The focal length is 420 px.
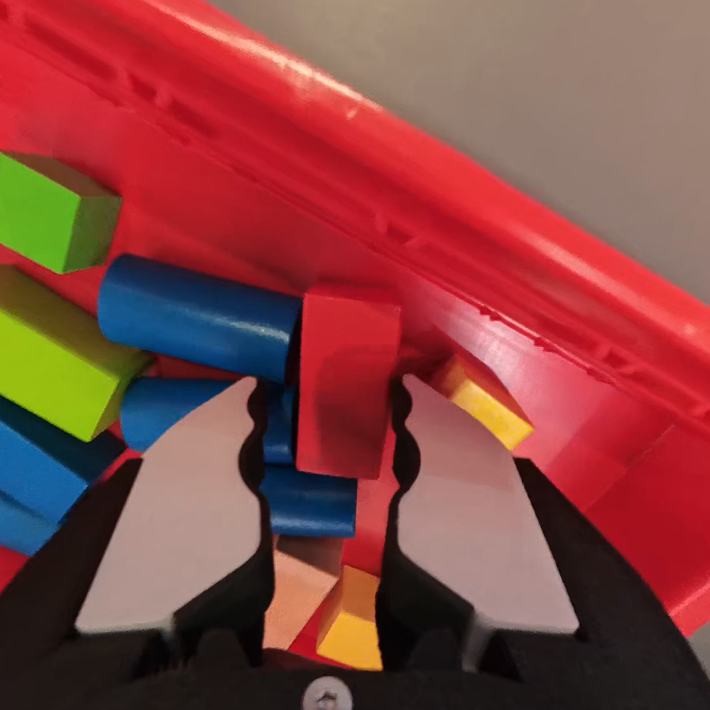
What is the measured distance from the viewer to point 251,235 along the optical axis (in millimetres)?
148

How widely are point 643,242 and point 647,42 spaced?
0.054 metres

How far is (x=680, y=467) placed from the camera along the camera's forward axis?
5.93 inches

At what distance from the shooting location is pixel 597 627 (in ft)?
0.189

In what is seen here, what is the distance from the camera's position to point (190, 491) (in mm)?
79

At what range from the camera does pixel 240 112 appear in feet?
0.200

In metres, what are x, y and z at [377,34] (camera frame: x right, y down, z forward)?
(0.005, -0.091, 0.137)

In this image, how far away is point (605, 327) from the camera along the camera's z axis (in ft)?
0.228

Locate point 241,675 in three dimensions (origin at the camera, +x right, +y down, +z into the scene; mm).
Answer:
(-14, 39, 46)

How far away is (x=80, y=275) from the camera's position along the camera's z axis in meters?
0.154

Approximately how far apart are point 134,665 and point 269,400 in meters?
0.095

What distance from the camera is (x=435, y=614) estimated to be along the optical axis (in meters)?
0.063

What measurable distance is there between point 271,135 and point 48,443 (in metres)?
0.146

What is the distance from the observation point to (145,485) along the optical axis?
0.261 feet

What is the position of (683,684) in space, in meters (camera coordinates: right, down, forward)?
(0.042, 0.043, 0.051)
